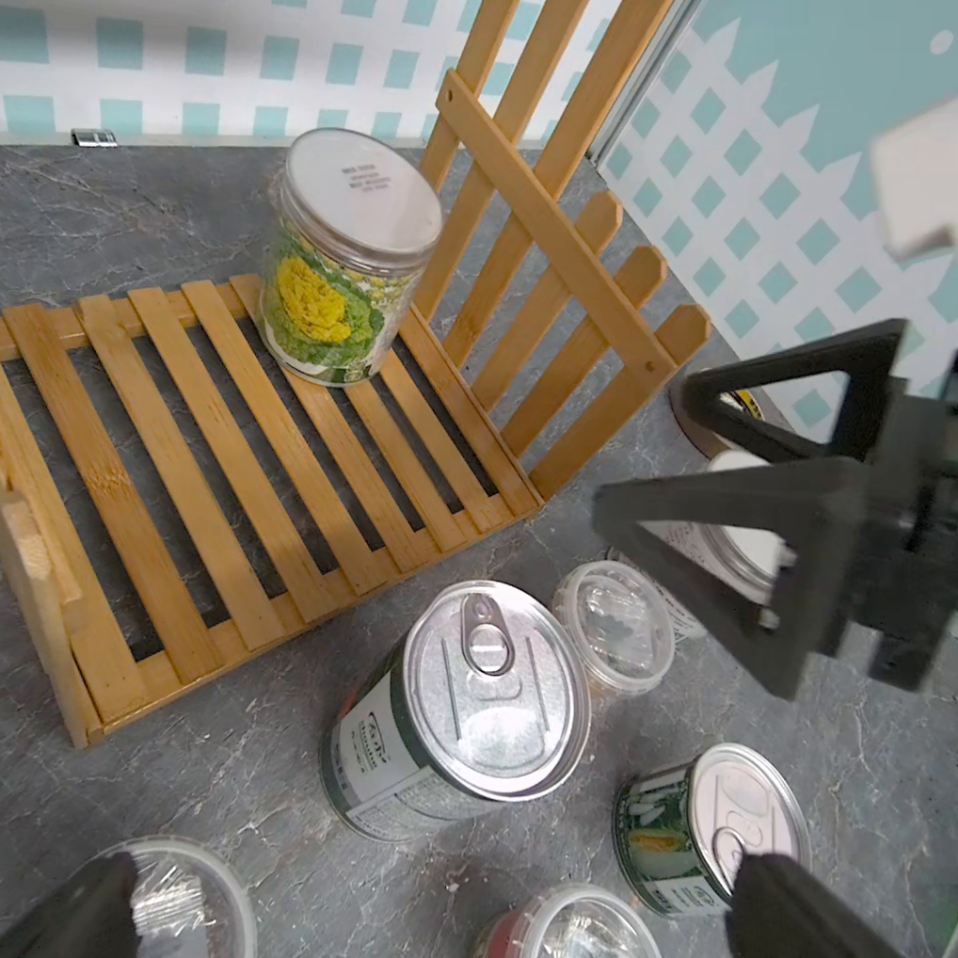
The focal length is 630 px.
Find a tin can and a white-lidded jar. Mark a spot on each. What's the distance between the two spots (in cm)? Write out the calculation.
Tin can: pixel (703, 813), depth ≈ 30.6 cm
White-lidded jar: pixel (358, 214), depth ≈ 31.0 cm
Difference in the image plane ≈ 32.1 cm
Depth difference = 31.0 − 30.6 = 0.4 cm
Total distance = √(difference in the image plane² + depth difference²) = √(32.1² + 0.4²) = 32.1 cm
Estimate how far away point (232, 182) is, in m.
0.465
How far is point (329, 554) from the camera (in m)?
0.343
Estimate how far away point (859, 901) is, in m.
0.394
